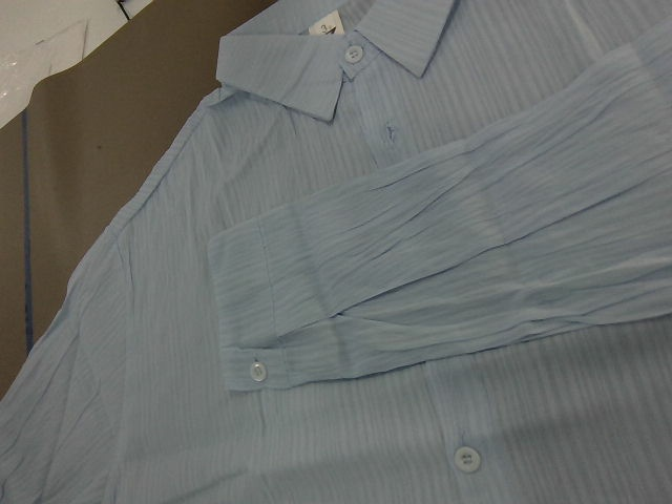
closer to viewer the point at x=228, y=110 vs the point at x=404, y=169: point at x=404, y=169
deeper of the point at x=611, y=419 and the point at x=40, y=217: point at x=40, y=217
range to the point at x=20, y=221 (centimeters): 50.8
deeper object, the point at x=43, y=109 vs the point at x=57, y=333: point at x=43, y=109
